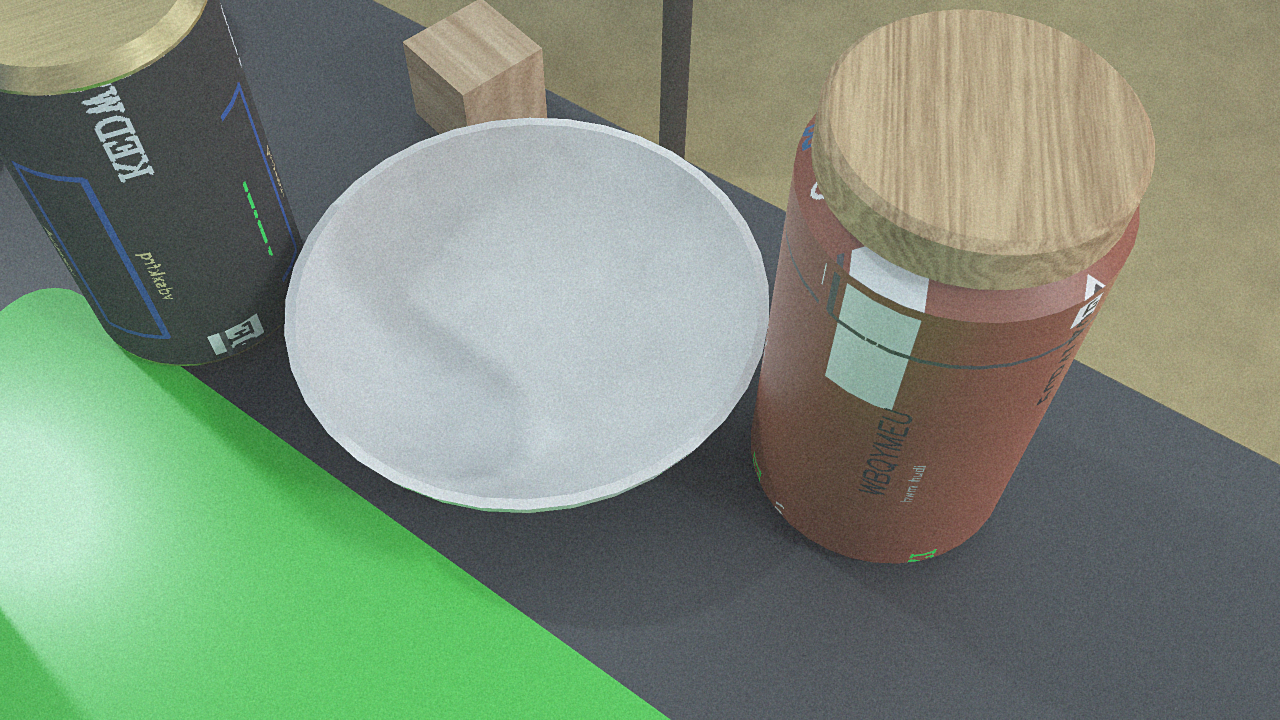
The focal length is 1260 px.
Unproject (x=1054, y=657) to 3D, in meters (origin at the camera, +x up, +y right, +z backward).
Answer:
(-0.080, 0.111, -0.339)

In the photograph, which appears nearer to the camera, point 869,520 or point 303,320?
point 869,520

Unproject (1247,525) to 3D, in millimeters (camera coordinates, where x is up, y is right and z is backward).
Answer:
(-47, 174, -361)

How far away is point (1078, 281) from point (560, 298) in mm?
184

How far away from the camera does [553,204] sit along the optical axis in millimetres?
408

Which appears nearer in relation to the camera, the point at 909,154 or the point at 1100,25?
the point at 909,154

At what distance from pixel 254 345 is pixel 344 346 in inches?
1.35

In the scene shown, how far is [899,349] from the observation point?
266mm

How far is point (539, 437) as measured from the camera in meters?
0.37

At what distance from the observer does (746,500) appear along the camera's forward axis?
365mm

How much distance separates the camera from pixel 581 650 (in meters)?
0.34

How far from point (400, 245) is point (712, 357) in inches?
4.15

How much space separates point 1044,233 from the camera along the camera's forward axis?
239 millimetres

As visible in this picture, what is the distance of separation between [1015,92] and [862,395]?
73 mm

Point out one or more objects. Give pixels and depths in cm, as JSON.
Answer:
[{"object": "bowl", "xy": [527, 314], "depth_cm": 39.6}]

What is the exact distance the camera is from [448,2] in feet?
4.96

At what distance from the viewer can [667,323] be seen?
0.39m

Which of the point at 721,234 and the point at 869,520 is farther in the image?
the point at 721,234
